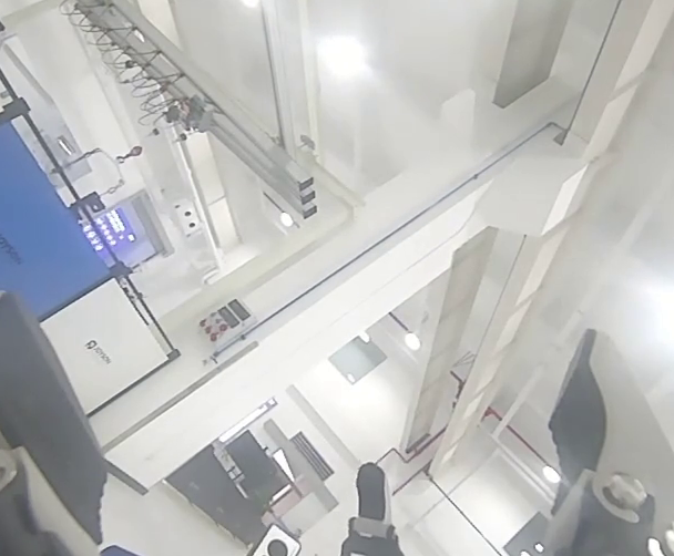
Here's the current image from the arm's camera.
### Which is at less depth: the spot at (x=575, y=60) or the spot at (x=294, y=440)? Use a full sentence.
Looking at the spot at (x=575, y=60) and the spot at (x=294, y=440), what sits nearer the lens is the spot at (x=575, y=60).

### Which is at less depth: the spot at (x=315, y=315) or the spot at (x=194, y=166)? Use a full sentence.
Looking at the spot at (x=315, y=315) and the spot at (x=194, y=166), what sits nearer the lens is the spot at (x=315, y=315).

### Which is at less depth: the spot at (x=307, y=477) or the spot at (x=428, y=183)? Use a full sentence.
Looking at the spot at (x=307, y=477) and the spot at (x=428, y=183), what sits nearer the lens is the spot at (x=428, y=183).

